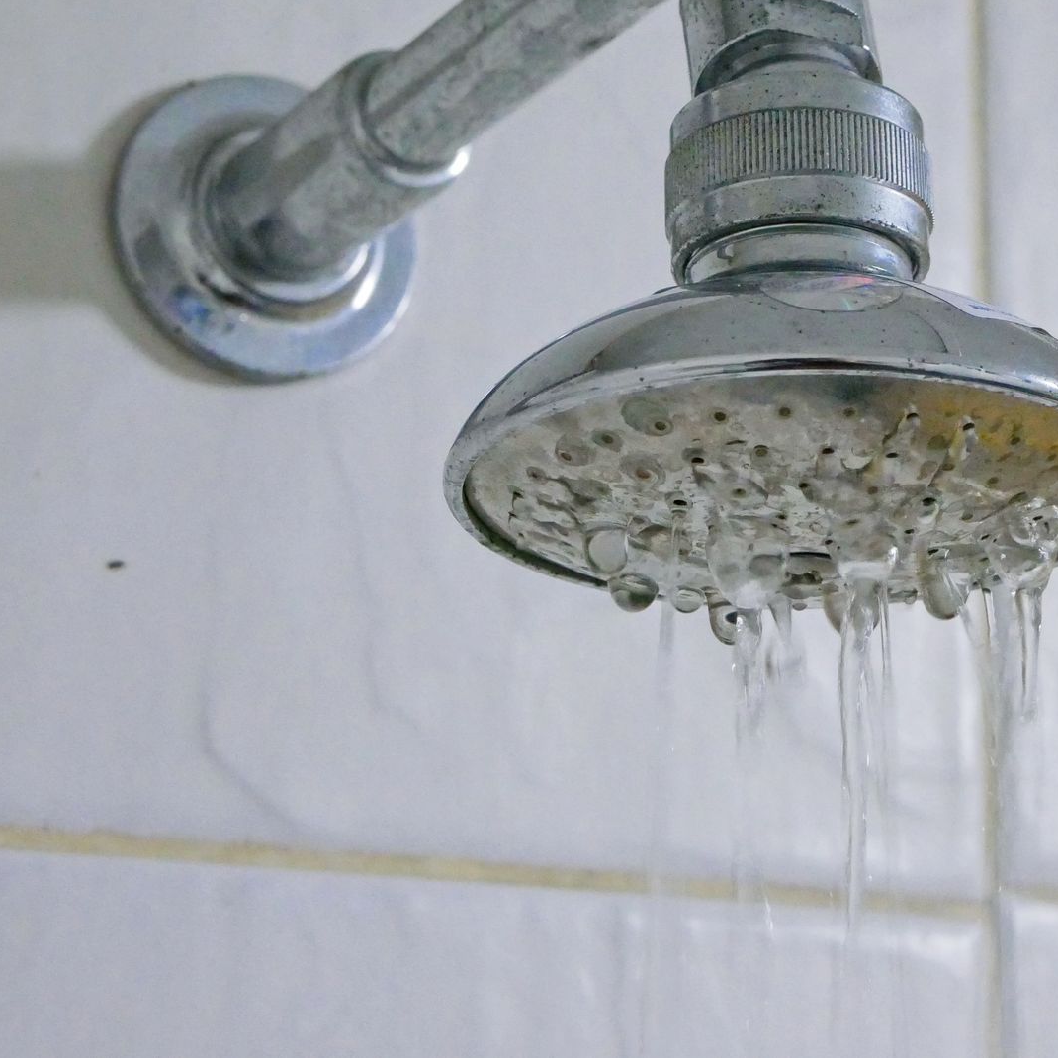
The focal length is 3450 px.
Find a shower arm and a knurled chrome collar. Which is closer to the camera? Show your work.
Shower arm: at (400, 123), depth: about 50.5 cm
Knurled chrome collar: at (797, 160), depth: about 42.0 cm
Compare the depths: 42.0 < 50.5
Closer: knurled chrome collar
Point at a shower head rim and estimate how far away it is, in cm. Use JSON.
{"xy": [785, 368], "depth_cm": 39.4}
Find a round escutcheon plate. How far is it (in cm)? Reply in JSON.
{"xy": [203, 271], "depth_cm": 55.8}
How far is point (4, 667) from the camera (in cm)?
52.9
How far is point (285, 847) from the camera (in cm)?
54.3
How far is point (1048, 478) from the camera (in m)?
0.43
